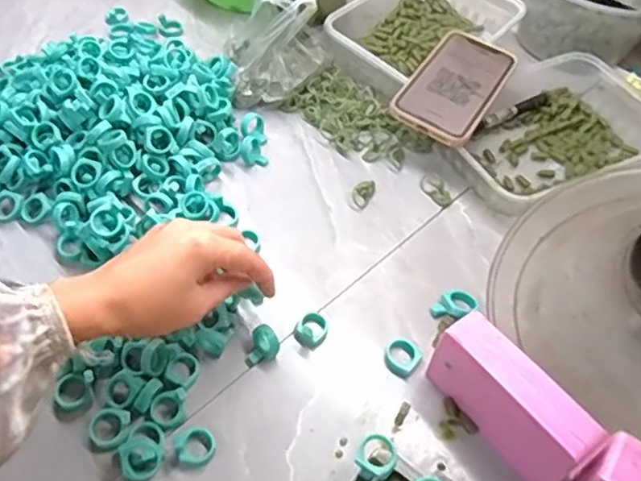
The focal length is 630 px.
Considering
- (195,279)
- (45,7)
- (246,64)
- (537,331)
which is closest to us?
(195,279)

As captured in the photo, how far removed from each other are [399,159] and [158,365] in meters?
0.322

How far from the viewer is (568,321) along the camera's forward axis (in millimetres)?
497

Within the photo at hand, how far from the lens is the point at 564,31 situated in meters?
0.723

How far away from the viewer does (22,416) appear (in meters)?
0.361

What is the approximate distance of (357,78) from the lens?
2.294ft

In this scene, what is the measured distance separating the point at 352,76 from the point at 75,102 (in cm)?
30.5

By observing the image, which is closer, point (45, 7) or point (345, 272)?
point (345, 272)

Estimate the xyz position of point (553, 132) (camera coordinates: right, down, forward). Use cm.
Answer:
(24.2, -11.6, 68.8)

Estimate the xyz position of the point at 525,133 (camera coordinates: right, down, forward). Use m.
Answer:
(0.213, -0.115, 0.686)

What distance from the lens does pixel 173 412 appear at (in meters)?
0.470

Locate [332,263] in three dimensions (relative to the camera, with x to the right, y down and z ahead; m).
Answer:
(0.009, 0.019, 0.567)

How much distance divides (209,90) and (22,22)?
311 millimetres

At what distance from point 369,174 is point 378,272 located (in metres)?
0.117

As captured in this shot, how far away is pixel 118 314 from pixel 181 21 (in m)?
0.506

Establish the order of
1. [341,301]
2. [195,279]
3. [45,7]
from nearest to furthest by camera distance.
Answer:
[195,279] < [341,301] < [45,7]

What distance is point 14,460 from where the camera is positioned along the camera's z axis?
441 mm

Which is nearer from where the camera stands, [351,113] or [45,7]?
[351,113]

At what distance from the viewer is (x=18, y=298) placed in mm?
358

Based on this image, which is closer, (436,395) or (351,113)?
(436,395)

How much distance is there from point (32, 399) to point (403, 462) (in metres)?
0.257

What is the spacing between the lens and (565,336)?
0.498 meters

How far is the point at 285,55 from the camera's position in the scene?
0.672m
